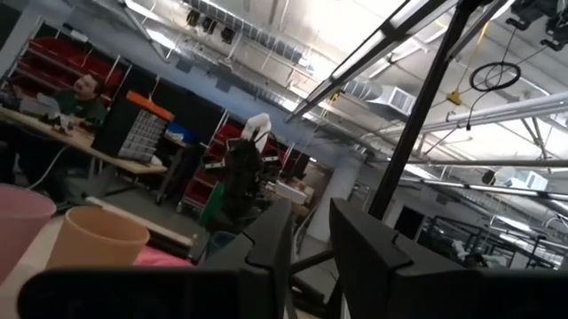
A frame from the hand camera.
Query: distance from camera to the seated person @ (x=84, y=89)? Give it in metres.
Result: Around 2.77 m.
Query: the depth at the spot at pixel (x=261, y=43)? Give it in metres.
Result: Around 3.78 m.
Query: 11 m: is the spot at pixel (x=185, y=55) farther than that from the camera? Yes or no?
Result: no
